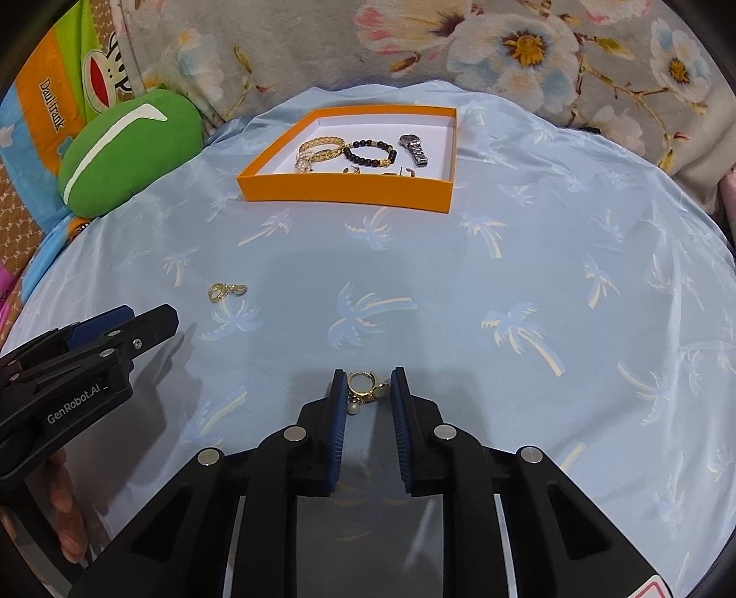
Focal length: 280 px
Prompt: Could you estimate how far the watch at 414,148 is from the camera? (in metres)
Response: 0.278

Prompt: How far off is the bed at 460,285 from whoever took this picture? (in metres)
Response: 0.170

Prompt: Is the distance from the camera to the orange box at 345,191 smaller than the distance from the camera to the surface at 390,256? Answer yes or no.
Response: No

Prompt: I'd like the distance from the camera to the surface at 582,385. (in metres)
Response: 0.119

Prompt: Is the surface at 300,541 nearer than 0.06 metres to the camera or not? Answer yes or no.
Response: No

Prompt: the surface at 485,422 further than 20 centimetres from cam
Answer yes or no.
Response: No

